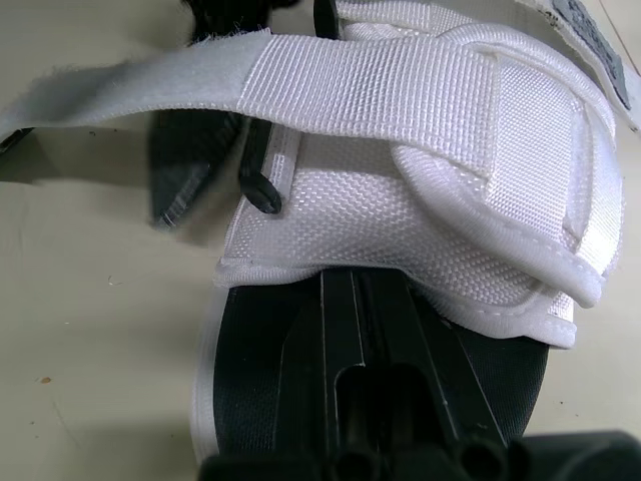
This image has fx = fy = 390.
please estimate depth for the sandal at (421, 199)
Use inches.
Roughly 3.2 inches.
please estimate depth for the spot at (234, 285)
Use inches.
Roughly 3.9 inches.
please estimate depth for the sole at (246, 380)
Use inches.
Roughly 3.8 inches.
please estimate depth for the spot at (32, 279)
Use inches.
Roughly 4.8 inches.
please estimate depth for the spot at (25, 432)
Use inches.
Roughly 4.0 inches.
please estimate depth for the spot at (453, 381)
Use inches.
Roughly 2.4 inches.
